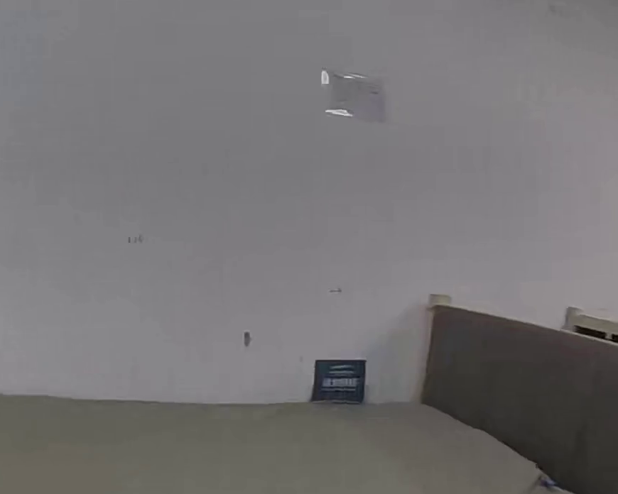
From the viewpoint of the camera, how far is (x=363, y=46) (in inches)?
52.63

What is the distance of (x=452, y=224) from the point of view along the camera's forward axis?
1389 mm

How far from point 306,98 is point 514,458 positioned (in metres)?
1.126

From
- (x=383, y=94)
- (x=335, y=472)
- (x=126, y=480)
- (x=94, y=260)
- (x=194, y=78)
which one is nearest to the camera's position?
(x=126, y=480)

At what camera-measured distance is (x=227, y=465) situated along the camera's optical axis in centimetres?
68.4

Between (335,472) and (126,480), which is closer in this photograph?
(126,480)

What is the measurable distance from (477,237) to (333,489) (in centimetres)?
106.6

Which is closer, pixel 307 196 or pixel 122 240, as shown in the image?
pixel 122 240

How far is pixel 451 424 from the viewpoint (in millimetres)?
984

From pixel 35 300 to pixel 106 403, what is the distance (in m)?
0.374

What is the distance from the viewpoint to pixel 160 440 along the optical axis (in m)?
0.756

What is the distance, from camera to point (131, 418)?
2.790 ft

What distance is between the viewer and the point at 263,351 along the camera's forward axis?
116.7 cm

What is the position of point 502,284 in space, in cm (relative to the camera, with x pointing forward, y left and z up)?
(145.2, -73.8, -10.9)

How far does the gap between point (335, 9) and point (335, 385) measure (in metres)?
1.272

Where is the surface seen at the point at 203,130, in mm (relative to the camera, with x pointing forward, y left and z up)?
(1150, 292, 351)

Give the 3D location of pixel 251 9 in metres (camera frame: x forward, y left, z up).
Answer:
(1.223, 0.135, 0.798)

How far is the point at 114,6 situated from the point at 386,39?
912mm

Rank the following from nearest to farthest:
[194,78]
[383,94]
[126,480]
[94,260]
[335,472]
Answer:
1. [126,480]
2. [335,472]
3. [94,260]
4. [194,78]
5. [383,94]

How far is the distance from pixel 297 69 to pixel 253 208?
0.486 meters

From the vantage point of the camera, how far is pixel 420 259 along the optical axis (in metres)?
1.342

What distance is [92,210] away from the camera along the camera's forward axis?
40.66 inches
